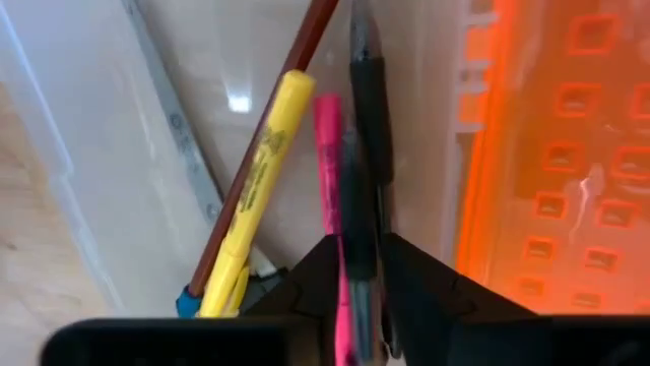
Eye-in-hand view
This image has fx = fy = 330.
Question: Horizontally speaking, is the yellow highlighter seen at x=257, y=188 between the dark pen seen at x=358, y=207 and the left edge of the image?
Answer: Yes

Question: Would a hand coming straight in from the left edge of the frame pass the yellow highlighter seen at x=257, y=188's horizontal position before reaching the dark pen seen at x=358, y=207's?
Answer: Yes

